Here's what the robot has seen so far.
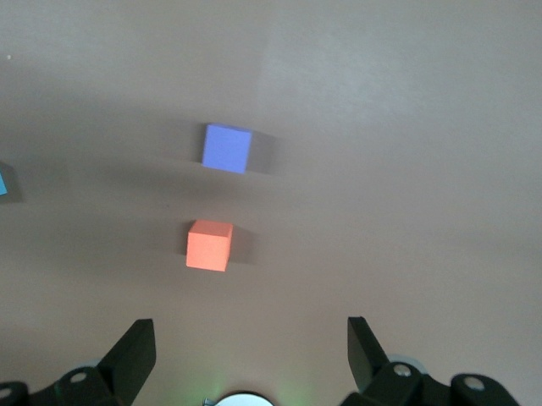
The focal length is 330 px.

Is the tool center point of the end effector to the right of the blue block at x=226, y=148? yes
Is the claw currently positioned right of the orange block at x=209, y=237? yes
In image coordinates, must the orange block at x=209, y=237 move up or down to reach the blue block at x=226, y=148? up
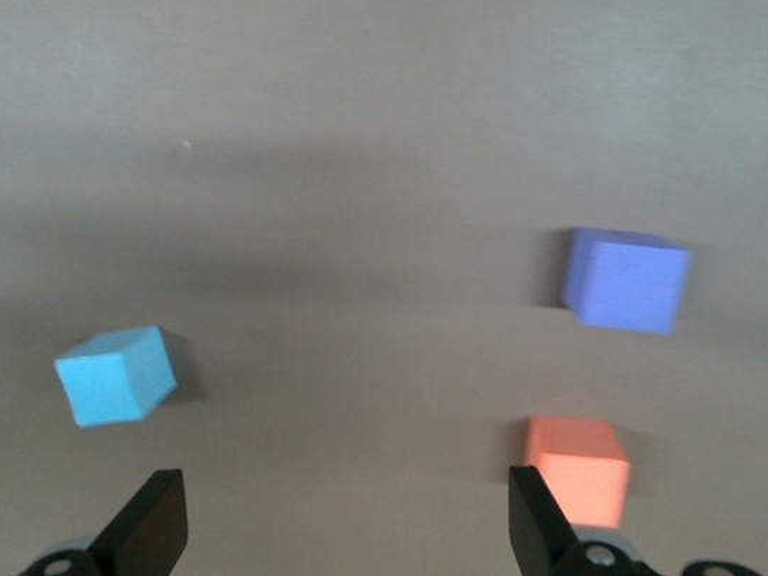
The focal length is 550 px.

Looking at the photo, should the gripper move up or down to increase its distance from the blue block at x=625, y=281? down
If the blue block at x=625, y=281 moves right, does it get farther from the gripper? yes
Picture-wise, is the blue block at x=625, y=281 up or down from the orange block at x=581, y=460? up
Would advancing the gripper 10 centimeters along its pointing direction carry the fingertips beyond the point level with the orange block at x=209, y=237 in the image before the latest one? no
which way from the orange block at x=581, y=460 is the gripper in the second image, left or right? left
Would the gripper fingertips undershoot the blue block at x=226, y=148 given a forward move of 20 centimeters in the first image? yes
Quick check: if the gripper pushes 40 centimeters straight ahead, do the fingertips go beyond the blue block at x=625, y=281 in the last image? yes
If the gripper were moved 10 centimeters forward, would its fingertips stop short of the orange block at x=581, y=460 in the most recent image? yes
